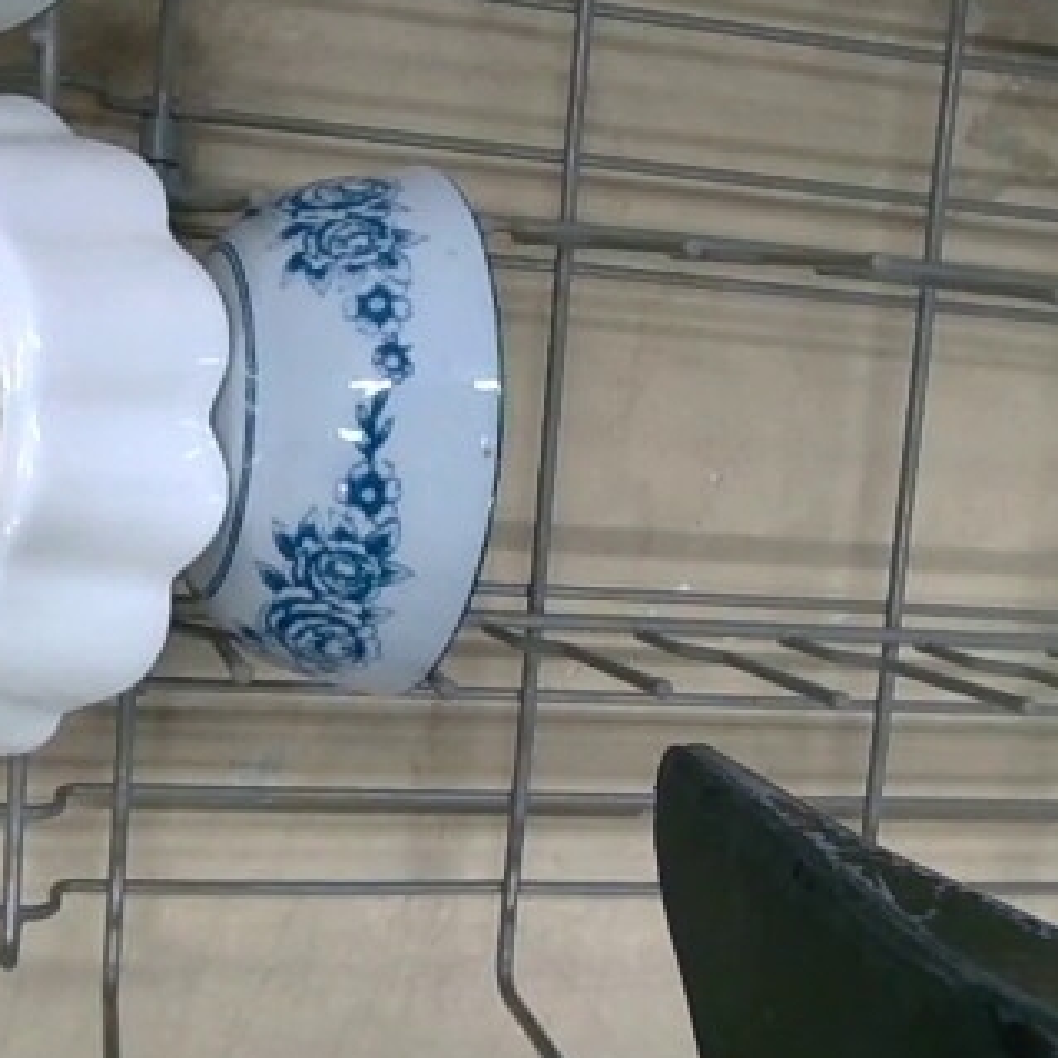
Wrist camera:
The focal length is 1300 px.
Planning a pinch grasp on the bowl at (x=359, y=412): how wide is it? 5.3 centimetres
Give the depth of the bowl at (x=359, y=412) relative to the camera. 23.7 centimetres
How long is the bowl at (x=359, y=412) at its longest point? 10.3 centimetres
